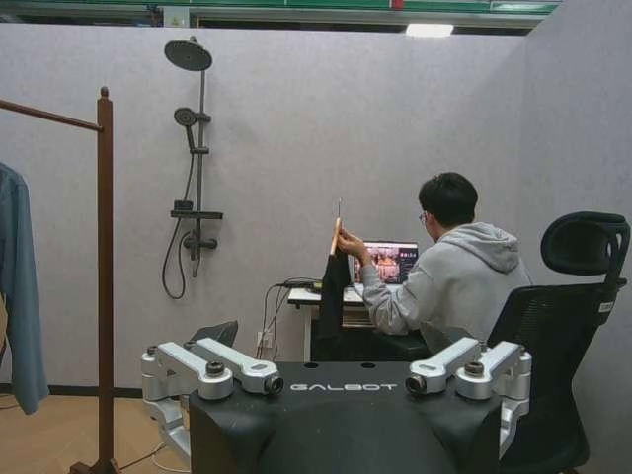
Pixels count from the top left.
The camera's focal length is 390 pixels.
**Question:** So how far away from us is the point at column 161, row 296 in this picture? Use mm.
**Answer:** It's 2274 millimetres away.

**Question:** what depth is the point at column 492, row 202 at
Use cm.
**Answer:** Around 219.8 centimetres.

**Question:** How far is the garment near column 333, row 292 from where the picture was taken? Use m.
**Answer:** I'd estimate 1.186 metres.

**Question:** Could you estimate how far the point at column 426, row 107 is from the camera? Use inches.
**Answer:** 86.1 inches, roughly.

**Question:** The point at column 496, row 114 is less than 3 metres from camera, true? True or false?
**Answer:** true

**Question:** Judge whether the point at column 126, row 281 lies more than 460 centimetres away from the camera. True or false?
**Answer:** false

